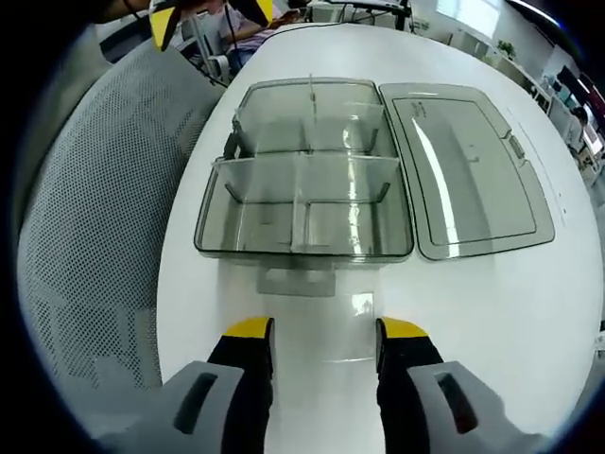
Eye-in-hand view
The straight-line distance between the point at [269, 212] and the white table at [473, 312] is 18.9cm.
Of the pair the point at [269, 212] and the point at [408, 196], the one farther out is the point at [269, 212].
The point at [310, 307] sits 12.8cm from the camera.
